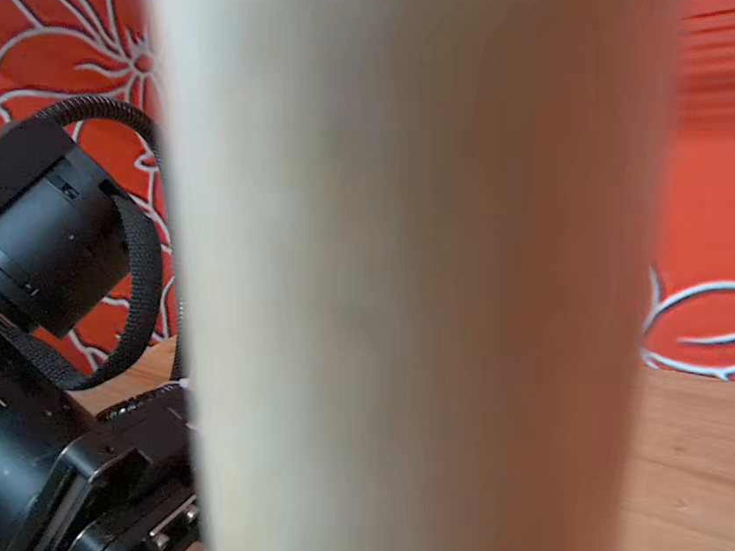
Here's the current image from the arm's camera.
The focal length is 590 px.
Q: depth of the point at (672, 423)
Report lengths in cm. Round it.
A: 40
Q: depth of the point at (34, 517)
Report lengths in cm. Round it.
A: 19
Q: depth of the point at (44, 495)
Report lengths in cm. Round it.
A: 19
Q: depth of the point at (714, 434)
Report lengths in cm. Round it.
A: 38
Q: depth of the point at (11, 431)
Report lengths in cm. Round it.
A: 21
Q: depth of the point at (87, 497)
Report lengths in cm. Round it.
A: 19
